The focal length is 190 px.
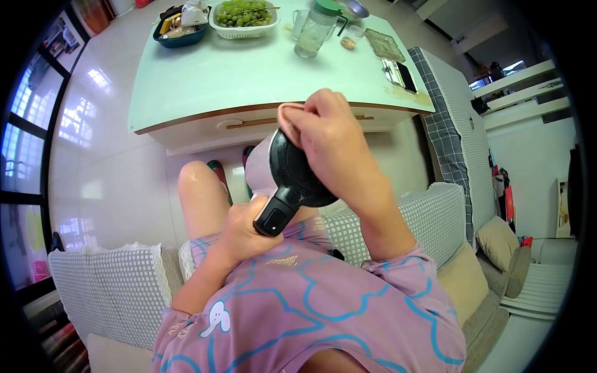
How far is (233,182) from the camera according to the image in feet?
2.922

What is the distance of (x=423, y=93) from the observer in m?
0.655

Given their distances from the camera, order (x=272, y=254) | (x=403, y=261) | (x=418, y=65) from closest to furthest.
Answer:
(x=403, y=261) < (x=272, y=254) < (x=418, y=65)

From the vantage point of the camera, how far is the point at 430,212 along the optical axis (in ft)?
2.218

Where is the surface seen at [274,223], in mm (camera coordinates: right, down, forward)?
(-20, 38, 234)

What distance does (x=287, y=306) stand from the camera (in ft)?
0.690

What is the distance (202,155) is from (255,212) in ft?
2.372

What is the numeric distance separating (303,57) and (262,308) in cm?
69.0

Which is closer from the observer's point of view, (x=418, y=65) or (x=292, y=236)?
(x=292, y=236)

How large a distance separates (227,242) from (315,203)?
13.7cm

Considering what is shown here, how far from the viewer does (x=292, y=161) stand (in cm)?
24.0

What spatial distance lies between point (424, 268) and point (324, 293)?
0.162 metres

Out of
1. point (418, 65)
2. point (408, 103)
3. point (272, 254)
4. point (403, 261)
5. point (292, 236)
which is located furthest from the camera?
point (418, 65)

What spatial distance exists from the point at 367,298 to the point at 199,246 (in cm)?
39.8

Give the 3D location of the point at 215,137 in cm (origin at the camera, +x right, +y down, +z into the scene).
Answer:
(-34.0, -24.8, 79.2)

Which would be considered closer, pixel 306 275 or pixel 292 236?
pixel 306 275

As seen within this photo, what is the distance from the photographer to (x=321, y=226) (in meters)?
0.521

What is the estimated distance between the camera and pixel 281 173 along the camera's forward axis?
0.238 meters

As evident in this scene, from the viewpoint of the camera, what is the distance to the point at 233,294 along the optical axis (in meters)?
0.228

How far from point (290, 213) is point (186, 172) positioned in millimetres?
307

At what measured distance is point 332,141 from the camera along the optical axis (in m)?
0.180

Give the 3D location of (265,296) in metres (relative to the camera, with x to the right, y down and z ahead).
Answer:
(-0.033, 0.138, 0.225)

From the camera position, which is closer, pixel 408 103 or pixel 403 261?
pixel 403 261
